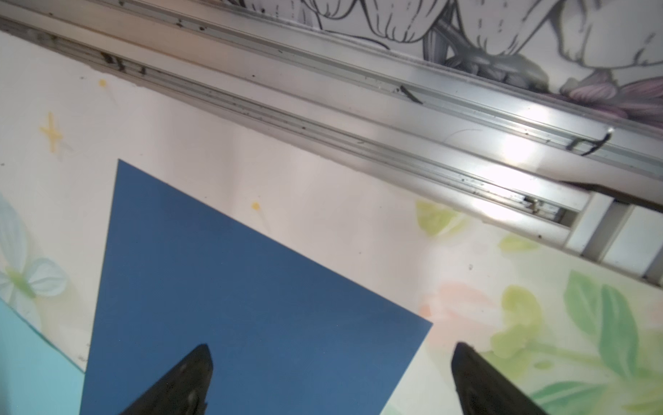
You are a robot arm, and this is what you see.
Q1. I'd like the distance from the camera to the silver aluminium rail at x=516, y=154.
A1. Approximately 14.5 centimeters.

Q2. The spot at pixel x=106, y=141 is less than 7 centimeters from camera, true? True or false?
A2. False.

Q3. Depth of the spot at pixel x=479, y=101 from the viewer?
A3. It's 15.1 centimeters away.

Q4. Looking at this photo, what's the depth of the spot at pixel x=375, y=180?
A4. About 13.2 centimeters from the camera.

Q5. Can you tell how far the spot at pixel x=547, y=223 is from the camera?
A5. The depth is 12.9 centimeters.

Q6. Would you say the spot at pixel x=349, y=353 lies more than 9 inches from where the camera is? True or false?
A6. False.

